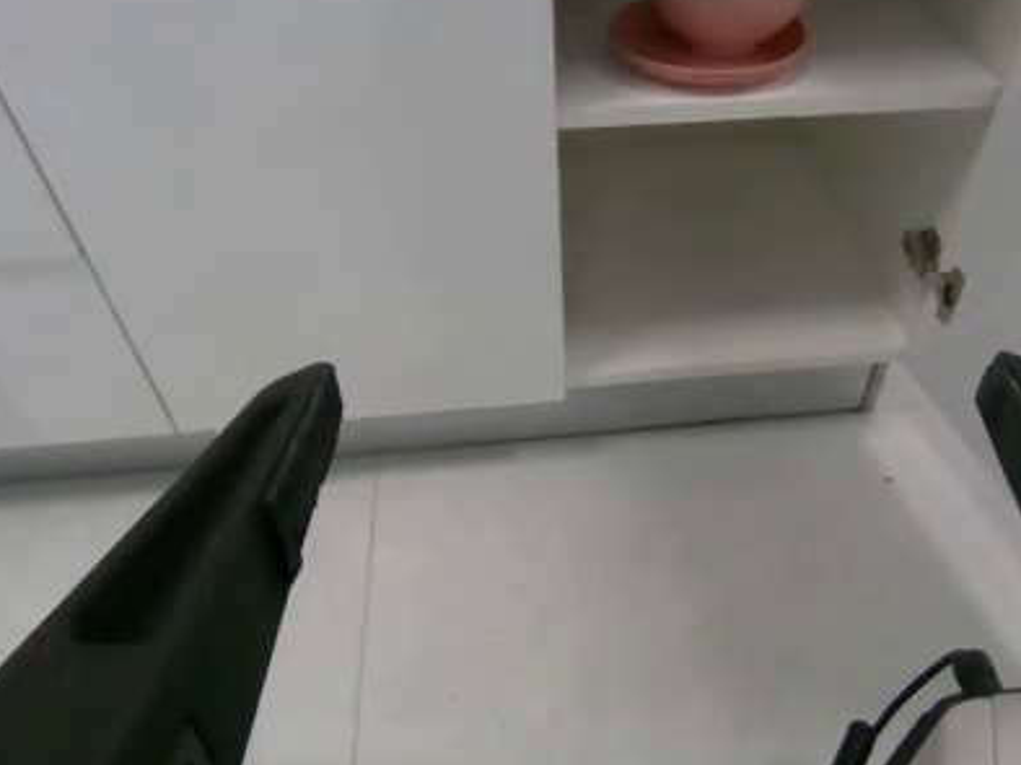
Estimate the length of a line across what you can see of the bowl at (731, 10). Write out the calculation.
Real span ~ 11.8 cm
Opposite edges: (656, 10), (802, 10)
Apparent span = 802 - 656 = 146 px
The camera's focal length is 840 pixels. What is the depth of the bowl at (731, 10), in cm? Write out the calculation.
Depth = focal length * real span / apparent span = 840 * 11.8 / 146 = 67.9 cm
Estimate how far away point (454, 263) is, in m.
0.710
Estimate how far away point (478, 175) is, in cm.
65.6
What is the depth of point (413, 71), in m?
0.590
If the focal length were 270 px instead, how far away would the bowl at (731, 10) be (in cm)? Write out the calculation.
Depth = focal length * real span / apparent span = 270 * 11.8 / 146 = 21.8 cm
